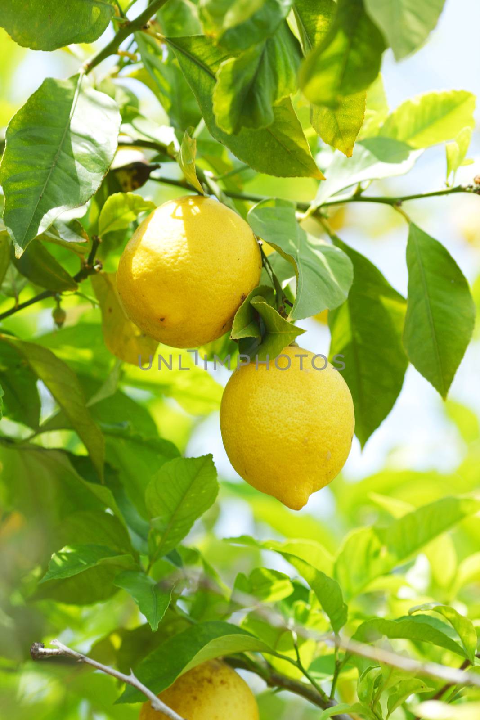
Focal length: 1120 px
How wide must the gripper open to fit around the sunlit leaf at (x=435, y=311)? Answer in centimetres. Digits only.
3.6
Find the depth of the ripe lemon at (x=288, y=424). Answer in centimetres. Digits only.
50.8
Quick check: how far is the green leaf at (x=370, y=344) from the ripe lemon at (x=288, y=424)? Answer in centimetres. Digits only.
14.0
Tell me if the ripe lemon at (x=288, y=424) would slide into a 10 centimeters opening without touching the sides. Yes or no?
Yes
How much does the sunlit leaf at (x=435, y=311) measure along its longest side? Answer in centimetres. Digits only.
8.7
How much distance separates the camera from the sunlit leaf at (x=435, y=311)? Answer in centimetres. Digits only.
59.9
